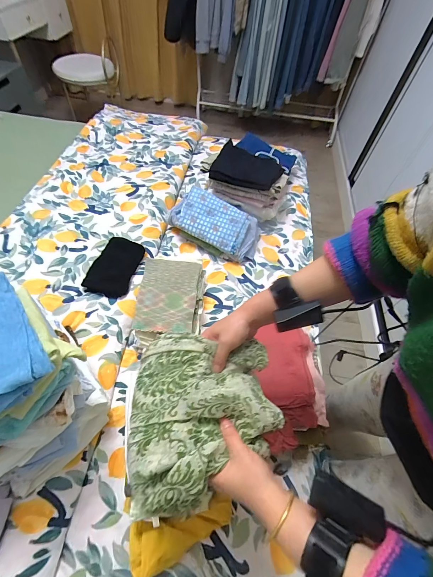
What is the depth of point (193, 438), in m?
0.357
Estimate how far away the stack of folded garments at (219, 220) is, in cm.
91.8
